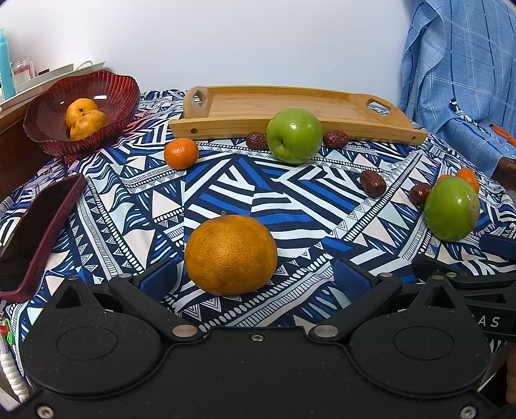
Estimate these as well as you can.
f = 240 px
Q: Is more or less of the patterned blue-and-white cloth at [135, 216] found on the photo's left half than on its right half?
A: More.
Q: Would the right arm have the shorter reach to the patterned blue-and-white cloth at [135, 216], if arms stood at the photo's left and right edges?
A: No.
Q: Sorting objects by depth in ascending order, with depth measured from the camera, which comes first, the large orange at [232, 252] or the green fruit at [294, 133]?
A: The large orange.
